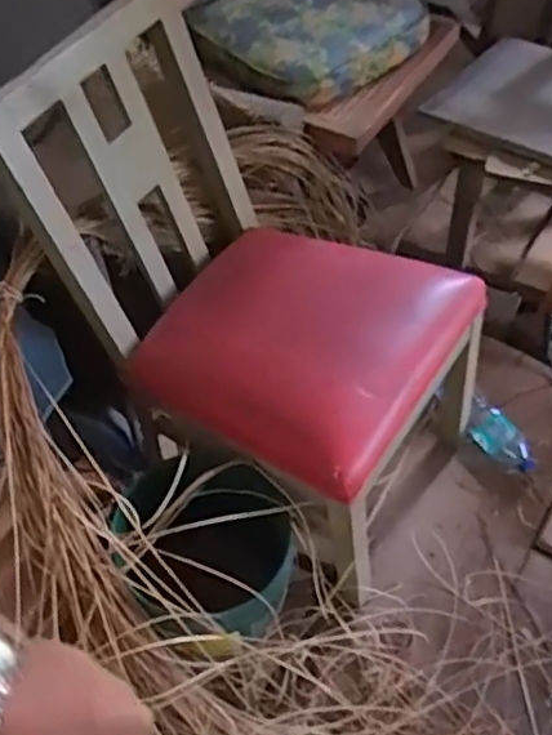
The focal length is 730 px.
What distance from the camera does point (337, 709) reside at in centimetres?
114.0

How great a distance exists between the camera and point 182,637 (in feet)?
3.33

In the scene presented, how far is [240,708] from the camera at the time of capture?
109.4 cm

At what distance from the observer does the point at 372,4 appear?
1620 millimetres

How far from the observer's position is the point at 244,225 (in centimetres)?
142.9

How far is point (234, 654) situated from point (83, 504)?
32.6cm

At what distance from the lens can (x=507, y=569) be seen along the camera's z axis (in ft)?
4.52

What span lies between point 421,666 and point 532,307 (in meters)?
0.92

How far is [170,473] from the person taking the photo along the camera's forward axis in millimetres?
1152

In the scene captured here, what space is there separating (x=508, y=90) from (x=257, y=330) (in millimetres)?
991

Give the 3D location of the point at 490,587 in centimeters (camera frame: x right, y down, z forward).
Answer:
(40.4, 41.9, 135.2)

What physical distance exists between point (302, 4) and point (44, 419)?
104.9 centimetres

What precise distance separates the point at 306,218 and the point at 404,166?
1.523 ft

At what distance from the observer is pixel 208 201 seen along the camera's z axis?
138.6 cm

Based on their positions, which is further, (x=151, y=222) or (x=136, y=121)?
(x=151, y=222)

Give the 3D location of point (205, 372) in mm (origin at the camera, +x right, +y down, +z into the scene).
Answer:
(-116, 12, 1183)

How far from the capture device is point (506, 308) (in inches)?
71.09

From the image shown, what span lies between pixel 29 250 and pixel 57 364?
180mm

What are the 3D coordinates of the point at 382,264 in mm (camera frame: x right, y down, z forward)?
(175, -164, 1253)

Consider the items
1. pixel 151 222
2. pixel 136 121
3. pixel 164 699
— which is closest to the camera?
pixel 164 699

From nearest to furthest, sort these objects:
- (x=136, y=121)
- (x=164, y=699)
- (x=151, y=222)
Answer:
1. (x=164, y=699)
2. (x=136, y=121)
3. (x=151, y=222)

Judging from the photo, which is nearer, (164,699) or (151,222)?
(164,699)
